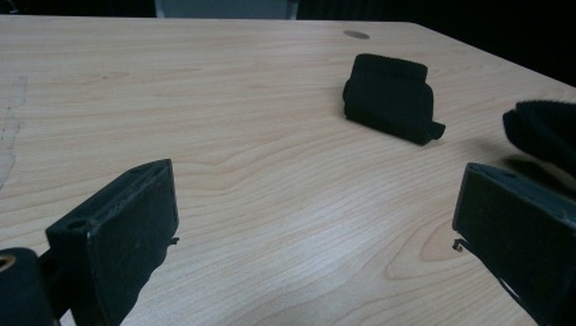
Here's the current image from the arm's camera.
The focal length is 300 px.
* **lens-to-point at (514,241) distance (cm):** 7.1
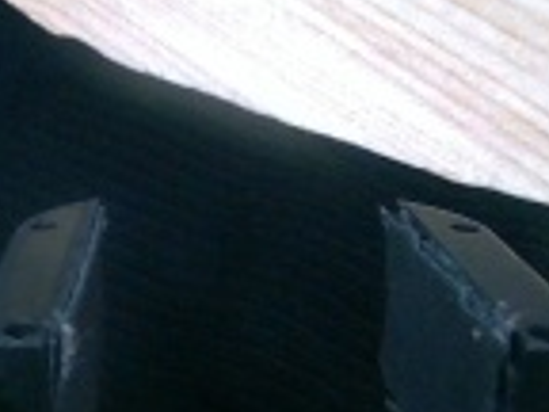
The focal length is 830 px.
* **lens-to-point at (101,402) distance (cm):** 11.4
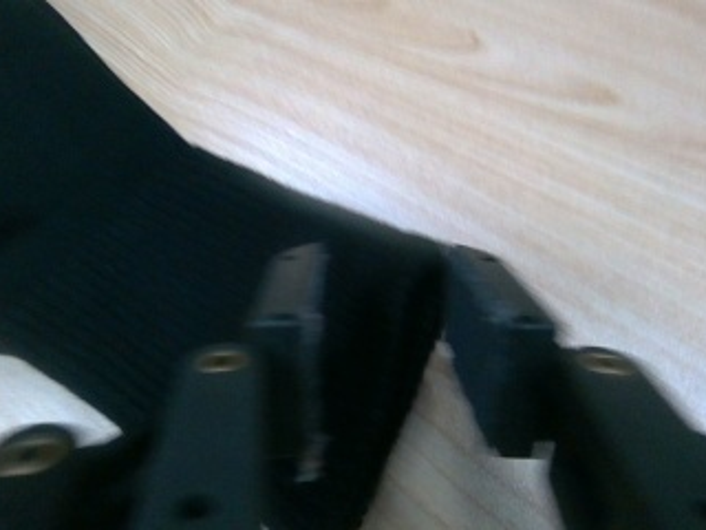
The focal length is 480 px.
* **lens-to-point at (142,367) distance (cm):** 9.6
